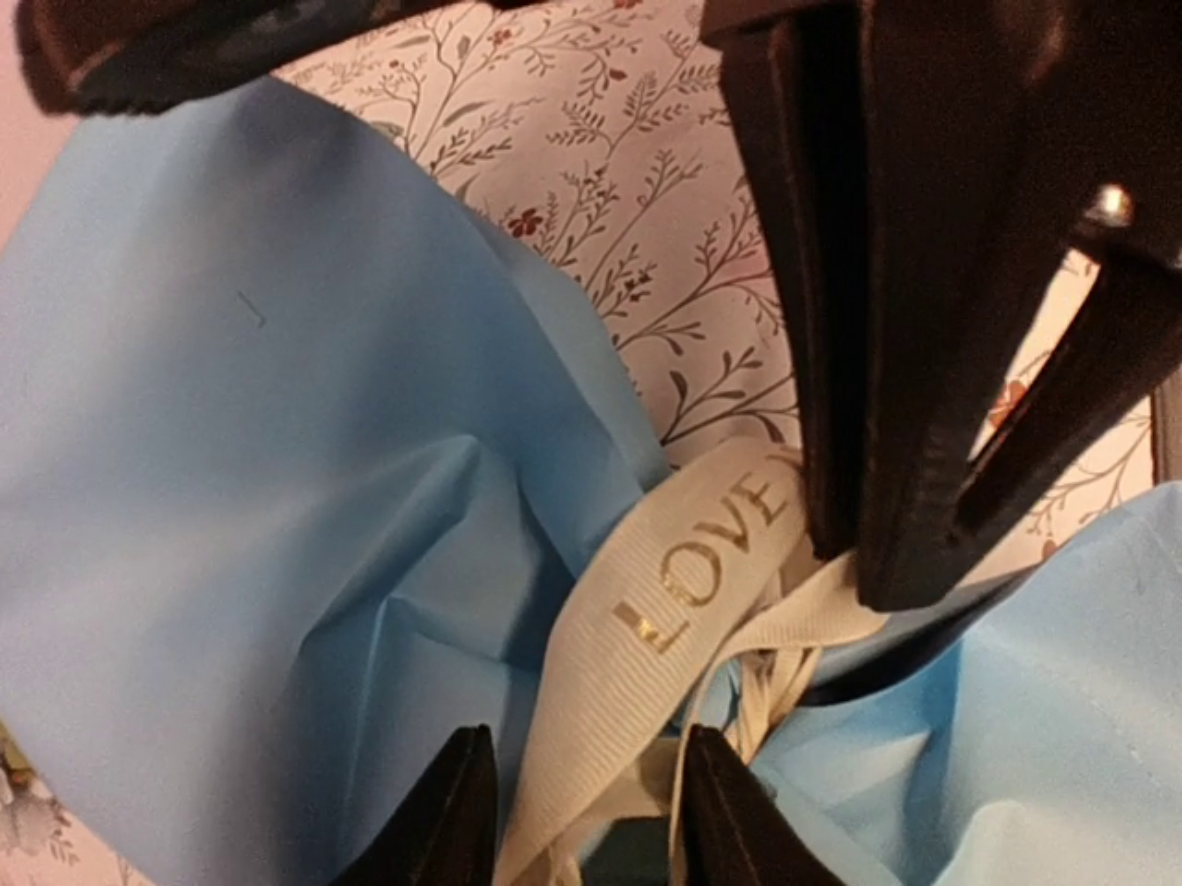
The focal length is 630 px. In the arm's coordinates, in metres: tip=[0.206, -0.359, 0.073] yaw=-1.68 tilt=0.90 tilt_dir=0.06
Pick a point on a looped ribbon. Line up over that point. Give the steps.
Looped ribbon: at (704, 580)
Going straight down, the gripper lands at: (587, 752)
Offset right in the image ≈ 0.020 m
Offset up in the image ≈ 0.024 m
Image right, in the arm's axes = (cos(yaw), sin(yaw)) = (cos(-1.68), sin(-1.68)) = (-0.109, -0.994)
Image up, in the arm's axes = (-sin(yaw), cos(yaw)) = (0.994, -0.109)
Move = offset right × image right + offset up × image up = 0.020 × (-0.109, -0.994) + 0.024 × (0.994, -0.109) = (0.022, -0.022) m
Target = tip + move = (0.206, -0.359) + (0.022, -0.022) = (0.228, -0.381) m
Length of the move = √(0.022² + (-0.022)²) = 0.031 m
Lined up before moving (within 0.02 m)? 0.031 ≥ 0.02, so no
